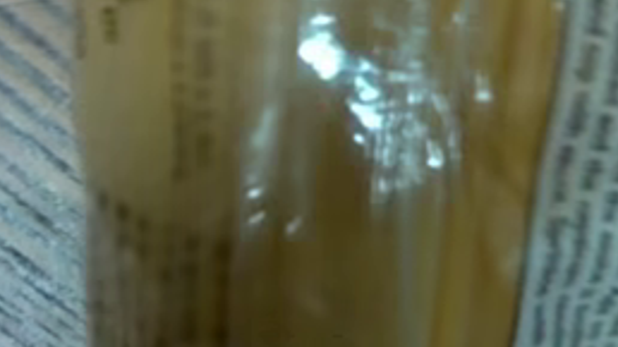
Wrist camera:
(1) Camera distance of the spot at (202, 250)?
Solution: 8.5 centimetres
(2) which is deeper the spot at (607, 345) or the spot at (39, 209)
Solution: the spot at (39, 209)
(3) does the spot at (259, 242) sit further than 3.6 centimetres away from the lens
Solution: yep
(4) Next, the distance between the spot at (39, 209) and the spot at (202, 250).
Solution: 2.9 centimetres
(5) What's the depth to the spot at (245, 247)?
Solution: 8.5 centimetres
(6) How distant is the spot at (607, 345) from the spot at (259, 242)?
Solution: 3.9 centimetres
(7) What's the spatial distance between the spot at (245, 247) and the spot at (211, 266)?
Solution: 0.4 centimetres
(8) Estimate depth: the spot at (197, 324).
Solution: 8.5 centimetres
